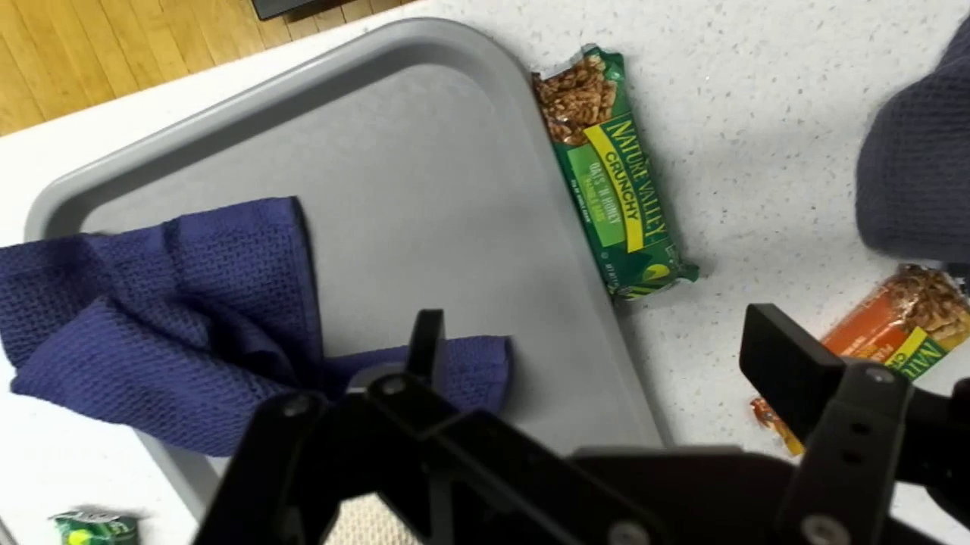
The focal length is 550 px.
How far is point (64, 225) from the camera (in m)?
0.314
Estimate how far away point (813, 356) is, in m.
0.124
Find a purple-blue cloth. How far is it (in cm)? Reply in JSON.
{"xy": [160, 320], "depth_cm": 27.6}
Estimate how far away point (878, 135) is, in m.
0.265
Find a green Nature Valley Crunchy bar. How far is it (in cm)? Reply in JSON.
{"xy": [601, 154], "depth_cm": 27.0}
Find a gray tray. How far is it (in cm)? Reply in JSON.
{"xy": [392, 133], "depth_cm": 29.3}
